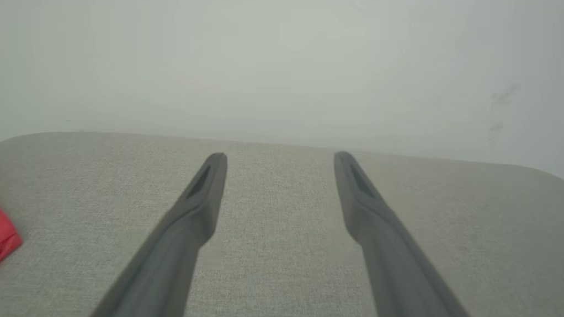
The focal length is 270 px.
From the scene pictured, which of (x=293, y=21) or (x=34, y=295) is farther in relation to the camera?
(x=293, y=21)

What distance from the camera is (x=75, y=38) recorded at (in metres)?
0.550

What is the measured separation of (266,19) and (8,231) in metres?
0.521

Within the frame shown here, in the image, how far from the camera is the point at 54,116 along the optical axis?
0.630 meters

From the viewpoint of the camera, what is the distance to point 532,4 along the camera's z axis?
1.859 ft

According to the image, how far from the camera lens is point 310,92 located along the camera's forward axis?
0.638m

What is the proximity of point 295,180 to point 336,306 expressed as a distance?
17.9cm

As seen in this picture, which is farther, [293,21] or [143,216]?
[293,21]

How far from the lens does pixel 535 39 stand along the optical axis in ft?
2.000

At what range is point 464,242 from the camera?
1.022ft

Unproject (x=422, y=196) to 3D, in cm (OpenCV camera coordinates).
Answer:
(20.1, 5.5, 38.5)

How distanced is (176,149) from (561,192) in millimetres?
686

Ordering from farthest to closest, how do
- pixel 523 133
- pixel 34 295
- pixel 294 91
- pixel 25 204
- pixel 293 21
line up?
pixel 523 133
pixel 294 91
pixel 293 21
pixel 25 204
pixel 34 295

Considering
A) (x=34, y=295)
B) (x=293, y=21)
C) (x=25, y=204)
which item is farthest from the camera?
(x=293, y=21)

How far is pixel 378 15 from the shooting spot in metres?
0.562

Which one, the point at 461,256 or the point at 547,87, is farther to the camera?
the point at 547,87

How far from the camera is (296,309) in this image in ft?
0.745

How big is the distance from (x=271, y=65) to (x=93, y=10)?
37.6 cm

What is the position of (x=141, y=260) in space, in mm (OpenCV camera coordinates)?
(-33, 24, 66)

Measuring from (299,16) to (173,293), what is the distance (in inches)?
23.37

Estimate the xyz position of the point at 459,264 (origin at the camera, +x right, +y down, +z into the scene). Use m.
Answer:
(0.187, 0.112, 0.281)

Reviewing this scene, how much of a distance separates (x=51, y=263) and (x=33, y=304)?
37mm

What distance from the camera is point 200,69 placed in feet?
1.953
